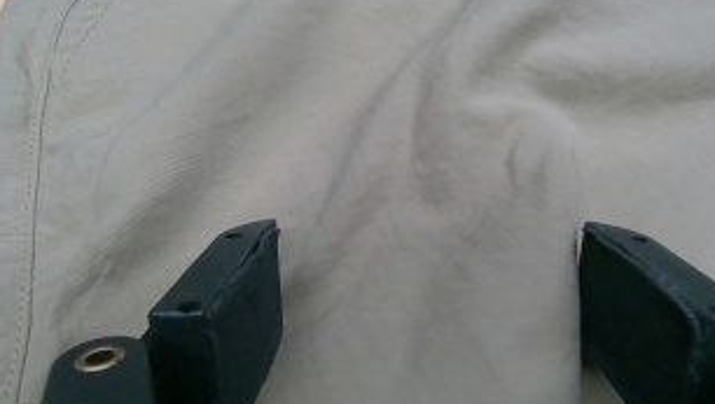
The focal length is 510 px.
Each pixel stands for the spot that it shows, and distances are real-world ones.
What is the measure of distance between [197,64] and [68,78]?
0.034 m

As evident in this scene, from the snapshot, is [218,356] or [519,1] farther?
[519,1]

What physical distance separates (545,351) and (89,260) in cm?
8.8

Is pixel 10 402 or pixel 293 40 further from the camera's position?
pixel 293 40

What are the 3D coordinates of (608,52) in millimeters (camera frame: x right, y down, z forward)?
(68, -40, 135)

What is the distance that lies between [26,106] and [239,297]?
0.096 m

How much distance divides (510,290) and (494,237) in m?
0.012

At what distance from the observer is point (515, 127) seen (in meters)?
0.116

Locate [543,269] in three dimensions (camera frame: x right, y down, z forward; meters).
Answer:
(0.035, 0.013, 0.094)

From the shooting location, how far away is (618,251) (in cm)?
8.2

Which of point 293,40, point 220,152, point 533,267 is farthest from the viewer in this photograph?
point 293,40

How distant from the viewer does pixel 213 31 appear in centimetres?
15.2

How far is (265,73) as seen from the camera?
13.6 centimetres

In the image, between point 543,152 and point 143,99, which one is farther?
point 143,99

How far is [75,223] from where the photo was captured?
0.105 metres

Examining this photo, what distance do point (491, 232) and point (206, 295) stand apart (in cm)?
5.7

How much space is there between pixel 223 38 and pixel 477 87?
2.87 inches

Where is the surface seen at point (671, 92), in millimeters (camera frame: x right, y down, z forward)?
(80, -28, 126)

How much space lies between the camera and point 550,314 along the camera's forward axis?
0.295 feet

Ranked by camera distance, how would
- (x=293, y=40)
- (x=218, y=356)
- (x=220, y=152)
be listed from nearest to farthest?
(x=218, y=356), (x=220, y=152), (x=293, y=40)

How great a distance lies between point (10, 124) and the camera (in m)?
0.128

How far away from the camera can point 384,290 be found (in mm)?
97

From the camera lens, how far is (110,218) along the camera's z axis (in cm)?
10.4
